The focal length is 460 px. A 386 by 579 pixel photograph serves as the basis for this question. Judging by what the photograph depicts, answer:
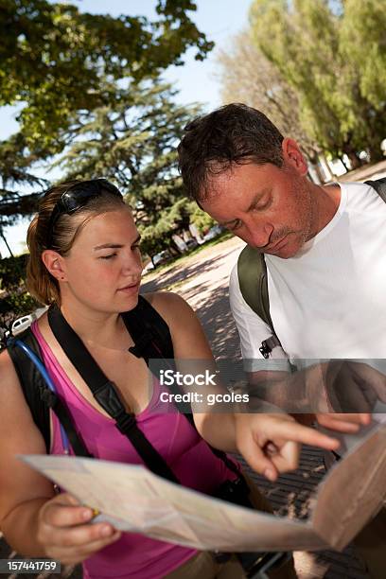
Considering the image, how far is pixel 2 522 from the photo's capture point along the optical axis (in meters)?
1.21

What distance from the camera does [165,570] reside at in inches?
54.4

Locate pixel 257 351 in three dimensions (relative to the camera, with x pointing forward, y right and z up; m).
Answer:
(1.77, 0.25, -0.24)

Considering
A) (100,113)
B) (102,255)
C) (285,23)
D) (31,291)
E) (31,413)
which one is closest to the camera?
(31,413)

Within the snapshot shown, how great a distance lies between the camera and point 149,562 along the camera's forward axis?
138 cm

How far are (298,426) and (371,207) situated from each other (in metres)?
0.92

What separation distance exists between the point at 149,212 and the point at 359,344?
96.1 feet

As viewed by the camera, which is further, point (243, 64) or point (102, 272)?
point (243, 64)

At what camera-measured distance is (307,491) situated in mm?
3184

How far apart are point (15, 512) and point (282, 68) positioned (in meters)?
27.0

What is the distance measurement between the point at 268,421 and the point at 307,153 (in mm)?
33439

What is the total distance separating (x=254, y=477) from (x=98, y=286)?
2.75 meters

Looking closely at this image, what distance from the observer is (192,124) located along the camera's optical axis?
168 cm

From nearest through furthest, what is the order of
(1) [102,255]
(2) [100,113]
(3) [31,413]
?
(3) [31,413], (1) [102,255], (2) [100,113]

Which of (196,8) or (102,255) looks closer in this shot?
(102,255)

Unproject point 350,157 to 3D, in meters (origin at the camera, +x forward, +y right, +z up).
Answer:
(32.16, 11.01, 9.23)

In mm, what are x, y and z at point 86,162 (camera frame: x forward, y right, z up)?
(27812, -6436, 7694)

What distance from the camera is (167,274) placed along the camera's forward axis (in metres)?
24.3

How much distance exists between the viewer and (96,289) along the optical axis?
1604 millimetres

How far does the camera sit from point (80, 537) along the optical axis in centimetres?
86

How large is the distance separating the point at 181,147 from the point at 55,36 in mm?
6515

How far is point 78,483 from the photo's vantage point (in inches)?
29.8

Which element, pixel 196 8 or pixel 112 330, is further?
pixel 196 8
